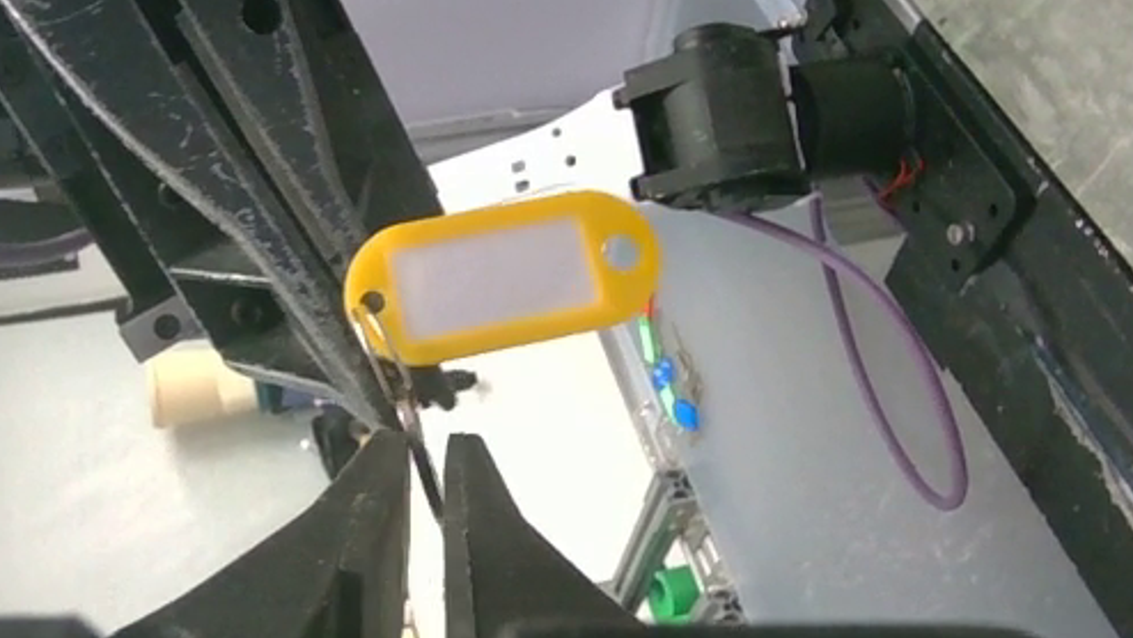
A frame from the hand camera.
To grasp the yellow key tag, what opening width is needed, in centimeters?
2.1

